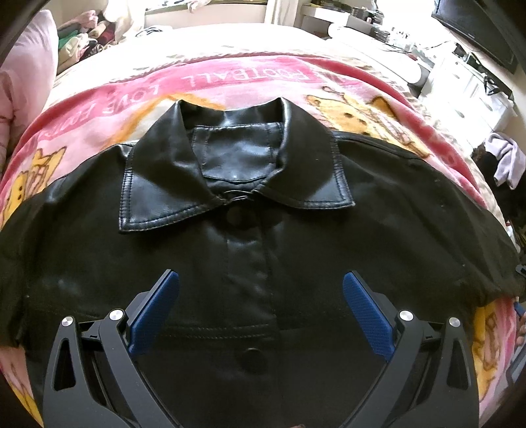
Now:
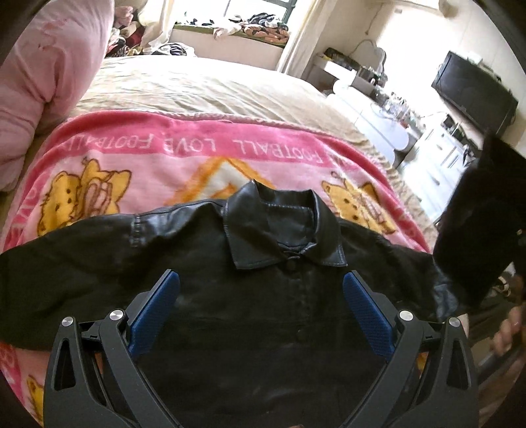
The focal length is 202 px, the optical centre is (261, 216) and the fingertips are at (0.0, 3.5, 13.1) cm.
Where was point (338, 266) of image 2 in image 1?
[335, 209]
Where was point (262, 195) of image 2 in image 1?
[201, 119]
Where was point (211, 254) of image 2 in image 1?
[109, 213]
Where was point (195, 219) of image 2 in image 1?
[93, 170]
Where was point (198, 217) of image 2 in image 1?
[97, 167]
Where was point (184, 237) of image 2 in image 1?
[81, 198]
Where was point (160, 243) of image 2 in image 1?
[47, 212]
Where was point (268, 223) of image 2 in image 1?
[193, 151]
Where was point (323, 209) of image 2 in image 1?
[299, 116]
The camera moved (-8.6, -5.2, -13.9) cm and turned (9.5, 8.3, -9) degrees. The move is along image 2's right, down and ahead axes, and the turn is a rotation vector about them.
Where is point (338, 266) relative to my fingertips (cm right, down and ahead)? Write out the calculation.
Match in image 1: (335, 209)
Lens distortion: too large to triangulate
Depth: about 30.2 cm
Right of the camera: about 12.4 cm
Down from the camera: about 8.1 cm
From the fingertips = (right, down, depth) - fingertips = (12.4, 8.1, 30.2) - (0.0, 3.5, 13.1) = (12.4, 4.6, 17.1) cm
Between the fingers? no
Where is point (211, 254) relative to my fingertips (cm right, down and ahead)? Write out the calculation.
Match in image 1: (109, 213)
Lens distortion: too large to triangulate
Depth: about 25.6 cm
Right of the camera: about -6.5 cm
Down from the camera: about 5.0 cm
From the fingertips = (right, down, depth) - fingertips = (-6.5, 5.0, 25.6) - (0.0, 3.5, 13.1) = (-6.5, 1.5, 12.5) cm
Between the fingers? no
